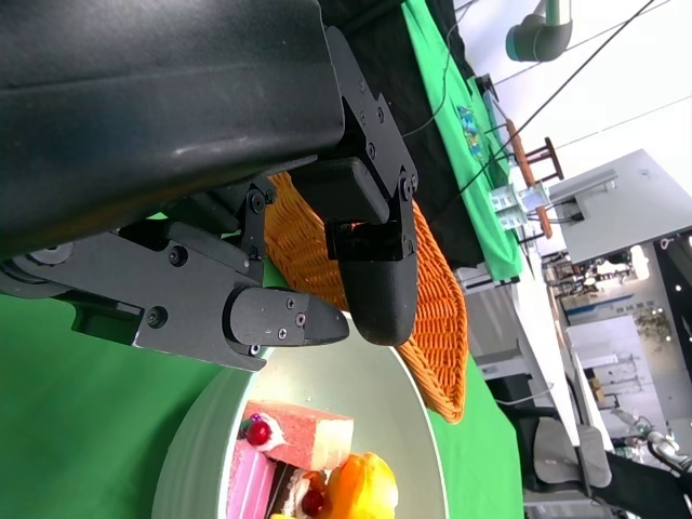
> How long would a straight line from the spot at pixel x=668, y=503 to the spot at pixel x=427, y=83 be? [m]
1.95m
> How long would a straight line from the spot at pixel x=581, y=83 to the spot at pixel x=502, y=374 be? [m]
1.28m
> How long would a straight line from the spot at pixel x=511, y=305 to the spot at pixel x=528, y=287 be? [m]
0.30m
